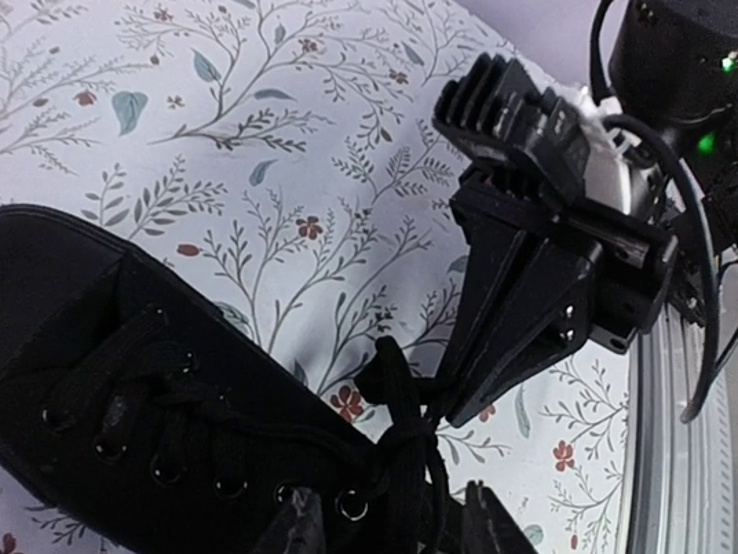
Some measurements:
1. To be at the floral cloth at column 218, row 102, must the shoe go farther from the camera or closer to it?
farther
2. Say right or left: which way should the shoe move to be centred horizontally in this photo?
right
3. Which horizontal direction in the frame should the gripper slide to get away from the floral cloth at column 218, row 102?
right
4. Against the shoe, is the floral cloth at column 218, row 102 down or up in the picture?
up
